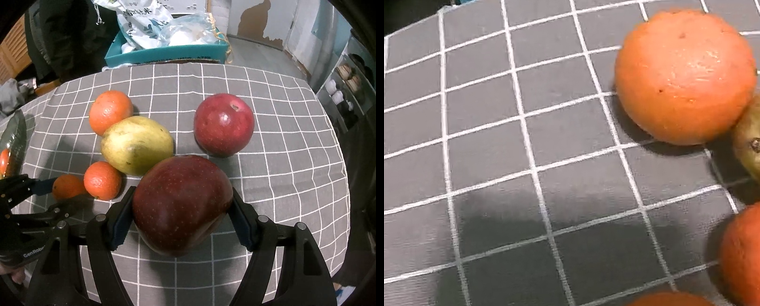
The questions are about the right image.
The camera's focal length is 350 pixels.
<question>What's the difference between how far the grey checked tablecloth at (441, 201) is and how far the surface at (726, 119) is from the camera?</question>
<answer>~23mm</answer>
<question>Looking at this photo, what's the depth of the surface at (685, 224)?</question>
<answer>~144mm</answer>
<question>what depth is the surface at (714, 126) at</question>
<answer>~133mm</answer>
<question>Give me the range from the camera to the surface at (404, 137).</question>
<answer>~174mm</answer>
